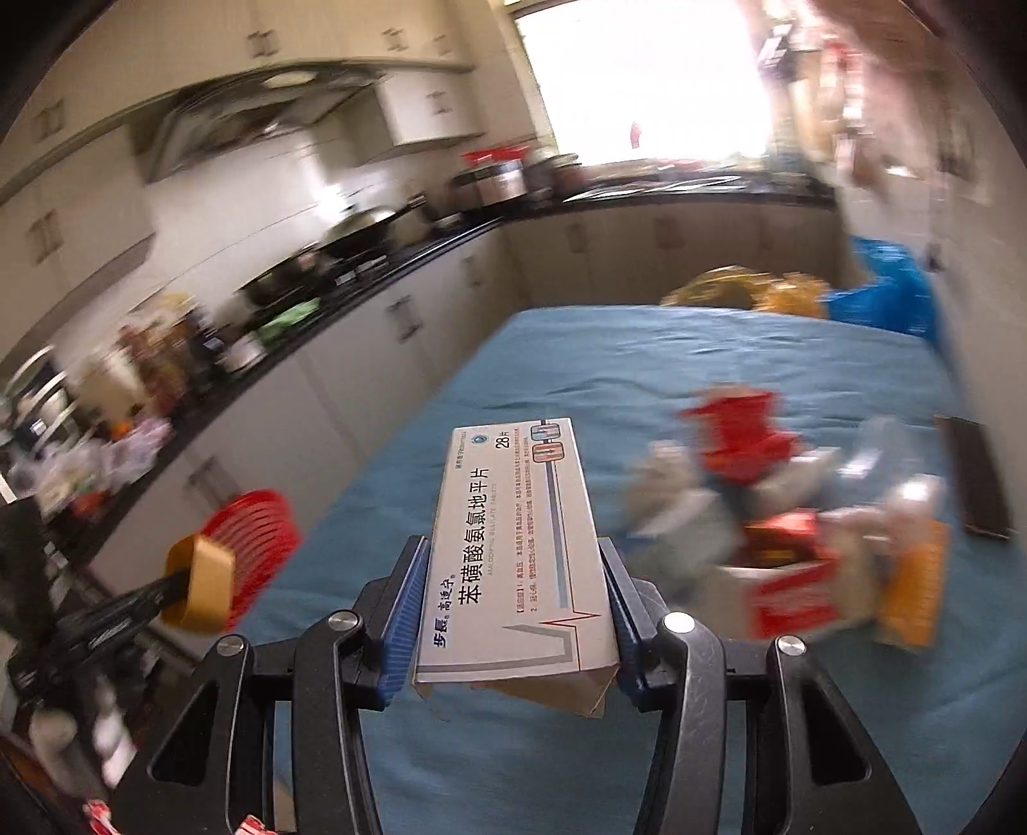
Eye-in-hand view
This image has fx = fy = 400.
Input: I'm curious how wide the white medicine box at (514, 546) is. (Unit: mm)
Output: Around 47 millimetres across.
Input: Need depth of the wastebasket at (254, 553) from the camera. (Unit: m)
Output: Its depth is about 0.481 metres.
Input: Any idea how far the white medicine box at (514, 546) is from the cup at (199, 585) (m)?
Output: Around 0.215 metres.
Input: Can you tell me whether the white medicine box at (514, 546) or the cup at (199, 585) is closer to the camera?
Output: Closer: the white medicine box
